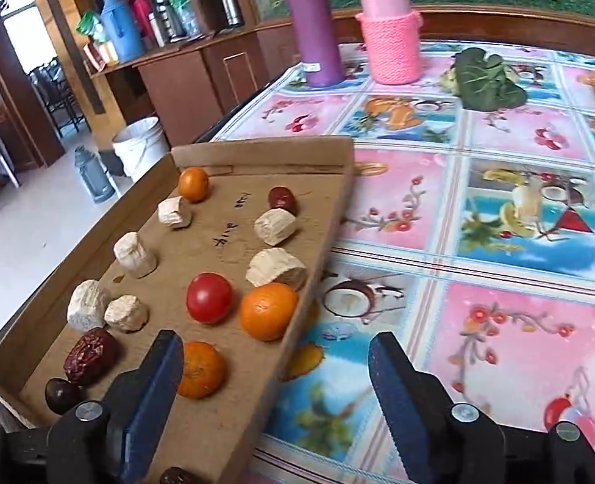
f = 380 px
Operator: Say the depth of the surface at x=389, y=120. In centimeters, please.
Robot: 40.3 cm.
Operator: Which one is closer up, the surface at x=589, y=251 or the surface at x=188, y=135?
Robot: The surface at x=589, y=251.
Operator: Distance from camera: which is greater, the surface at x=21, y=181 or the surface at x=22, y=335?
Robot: The surface at x=21, y=181.
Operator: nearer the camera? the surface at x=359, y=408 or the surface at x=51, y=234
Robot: The surface at x=359, y=408.
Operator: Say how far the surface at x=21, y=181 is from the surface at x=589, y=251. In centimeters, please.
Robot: 416.6 cm.
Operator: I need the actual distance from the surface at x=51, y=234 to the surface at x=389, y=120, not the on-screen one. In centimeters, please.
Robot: 230.5 cm.
